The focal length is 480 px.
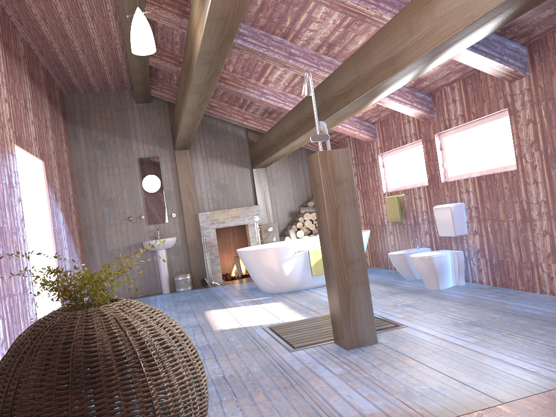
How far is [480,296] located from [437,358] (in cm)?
185

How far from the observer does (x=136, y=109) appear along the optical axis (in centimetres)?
854

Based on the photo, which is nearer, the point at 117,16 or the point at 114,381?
the point at 114,381

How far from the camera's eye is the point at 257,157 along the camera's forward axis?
843 centimetres

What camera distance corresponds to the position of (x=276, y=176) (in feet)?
29.9

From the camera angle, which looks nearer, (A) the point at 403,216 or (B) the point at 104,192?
(A) the point at 403,216

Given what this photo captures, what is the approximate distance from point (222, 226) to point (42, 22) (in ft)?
14.1

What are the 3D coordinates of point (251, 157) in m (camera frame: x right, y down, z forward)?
(-0.50, -0.95, 8.90)

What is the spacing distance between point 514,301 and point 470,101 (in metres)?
2.07

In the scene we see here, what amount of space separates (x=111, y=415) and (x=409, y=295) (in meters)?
3.95

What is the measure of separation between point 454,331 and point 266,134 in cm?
474

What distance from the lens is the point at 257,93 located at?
22.3ft

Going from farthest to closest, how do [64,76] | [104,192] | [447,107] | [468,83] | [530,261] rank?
[104,192]
[64,76]
[447,107]
[468,83]
[530,261]

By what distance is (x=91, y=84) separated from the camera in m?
7.96

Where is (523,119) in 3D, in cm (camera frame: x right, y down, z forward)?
(221, -80, 434)

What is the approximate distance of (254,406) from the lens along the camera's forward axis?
8.92 feet

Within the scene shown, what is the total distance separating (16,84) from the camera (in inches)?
206

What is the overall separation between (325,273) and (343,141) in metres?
5.04

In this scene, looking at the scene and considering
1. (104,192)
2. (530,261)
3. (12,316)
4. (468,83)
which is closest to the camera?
(12,316)

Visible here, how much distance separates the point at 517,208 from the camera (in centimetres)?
456

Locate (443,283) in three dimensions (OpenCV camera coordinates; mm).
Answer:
(1819, 825, 5280)

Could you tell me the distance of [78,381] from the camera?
6.00 ft

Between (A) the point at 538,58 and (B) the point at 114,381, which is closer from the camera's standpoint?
(B) the point at 114,381
